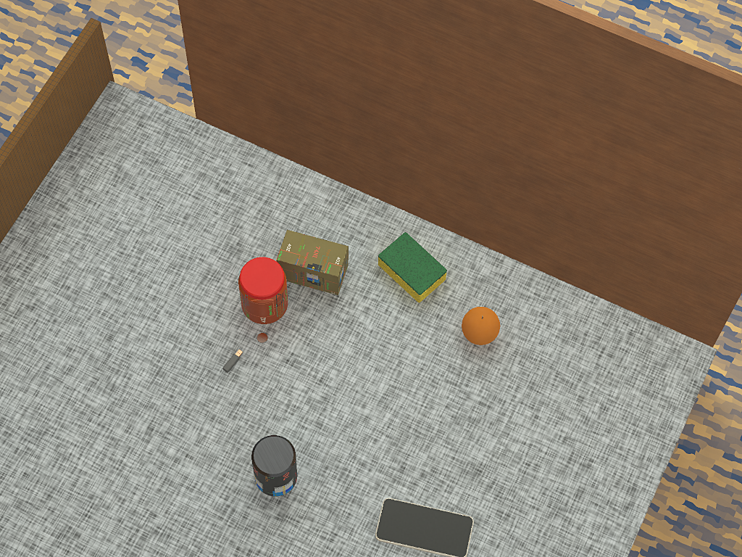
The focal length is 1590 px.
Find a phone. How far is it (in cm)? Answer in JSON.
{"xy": [424, 528], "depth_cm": 270.1}
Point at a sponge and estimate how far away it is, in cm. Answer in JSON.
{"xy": [411, 267], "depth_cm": 288.1}
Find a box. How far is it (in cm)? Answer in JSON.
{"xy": [313, 262], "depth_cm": 283.7}
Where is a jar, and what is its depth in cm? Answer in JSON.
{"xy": [263, 290], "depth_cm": 277.1}
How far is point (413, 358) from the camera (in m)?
2.846
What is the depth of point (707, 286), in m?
3.275
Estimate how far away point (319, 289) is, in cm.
289.6
